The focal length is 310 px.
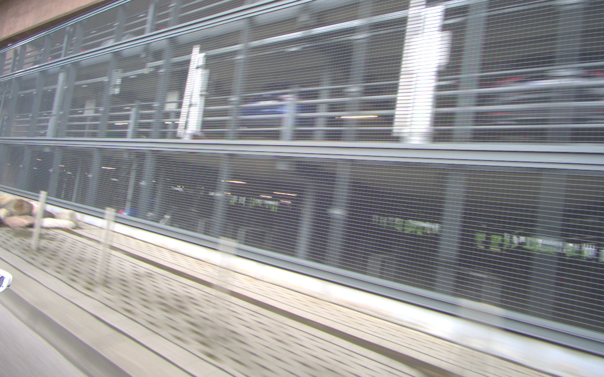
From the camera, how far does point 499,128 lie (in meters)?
3.64

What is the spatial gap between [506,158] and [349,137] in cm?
206

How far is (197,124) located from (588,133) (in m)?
6.41

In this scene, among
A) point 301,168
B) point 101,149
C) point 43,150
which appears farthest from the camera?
point 43,150

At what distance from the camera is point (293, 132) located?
17.9 feet

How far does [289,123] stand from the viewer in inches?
214

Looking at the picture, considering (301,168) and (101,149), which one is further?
(101,149)

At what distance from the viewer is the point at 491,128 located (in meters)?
3.92

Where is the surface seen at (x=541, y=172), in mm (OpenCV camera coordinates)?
(2760, -271, 3604)

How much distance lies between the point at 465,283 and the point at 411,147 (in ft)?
23.0

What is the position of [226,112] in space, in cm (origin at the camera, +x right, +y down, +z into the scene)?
(-150, -158, 606)

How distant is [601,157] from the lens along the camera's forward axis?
3.17m

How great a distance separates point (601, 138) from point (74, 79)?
1279 centimetres

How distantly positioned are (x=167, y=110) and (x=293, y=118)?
3820 mm

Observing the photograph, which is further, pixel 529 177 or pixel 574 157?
pixel 529 177

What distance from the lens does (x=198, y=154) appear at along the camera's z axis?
6684mm

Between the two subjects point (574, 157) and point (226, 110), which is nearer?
point (574, 157)

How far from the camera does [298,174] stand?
506cm

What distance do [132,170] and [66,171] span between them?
3028 millimetres

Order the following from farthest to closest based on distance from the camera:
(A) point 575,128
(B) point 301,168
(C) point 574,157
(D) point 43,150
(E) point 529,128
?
(D) point 43,150 > (B) point 301,168 > (E) point 529,128 > (A) point 575,128 > (C) point 574,157

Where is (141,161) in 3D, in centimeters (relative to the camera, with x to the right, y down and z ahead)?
(-429, -90, 823)

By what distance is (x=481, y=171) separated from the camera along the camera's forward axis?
3.94 m

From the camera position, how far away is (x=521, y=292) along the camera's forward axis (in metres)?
9.22
